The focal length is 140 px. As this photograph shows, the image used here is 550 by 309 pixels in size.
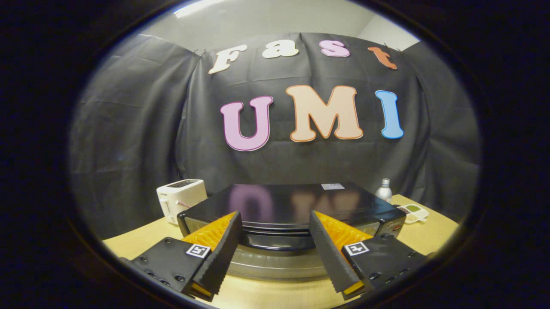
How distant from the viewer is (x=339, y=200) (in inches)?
8.58

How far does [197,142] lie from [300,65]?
78.9 centimetres

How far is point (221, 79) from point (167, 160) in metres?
0.68

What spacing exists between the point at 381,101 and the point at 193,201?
3.328 feet

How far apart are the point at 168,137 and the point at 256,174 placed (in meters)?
0.63

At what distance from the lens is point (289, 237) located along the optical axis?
14.1 centimetres

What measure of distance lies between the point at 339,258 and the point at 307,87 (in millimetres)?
735

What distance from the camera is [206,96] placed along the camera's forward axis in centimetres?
71.9

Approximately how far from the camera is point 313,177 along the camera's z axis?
0.64 metres

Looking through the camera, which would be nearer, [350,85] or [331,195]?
[331,195]

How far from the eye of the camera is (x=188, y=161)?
735 mm

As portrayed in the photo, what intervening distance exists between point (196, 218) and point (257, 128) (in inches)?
22.98

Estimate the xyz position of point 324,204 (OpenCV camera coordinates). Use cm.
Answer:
(7.4, 8.2, 20.5)

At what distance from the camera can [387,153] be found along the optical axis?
566 millimetres

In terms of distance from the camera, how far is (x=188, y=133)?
2.362 ft

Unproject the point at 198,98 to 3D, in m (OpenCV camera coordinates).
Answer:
(-0.518, -0.462, 0.719)

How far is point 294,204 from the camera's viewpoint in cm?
21.7

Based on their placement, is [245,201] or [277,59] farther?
[277,59]

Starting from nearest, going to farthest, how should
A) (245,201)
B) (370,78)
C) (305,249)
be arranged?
1. (305,249)
2. (245,201)
3. (370,78)

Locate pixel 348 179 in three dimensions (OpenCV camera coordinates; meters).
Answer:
(0.338, 0.105, 0.612)

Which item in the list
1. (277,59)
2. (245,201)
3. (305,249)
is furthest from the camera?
(277,59)

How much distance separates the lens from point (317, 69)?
58.7cm

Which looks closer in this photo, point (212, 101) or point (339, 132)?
point (339, 132)
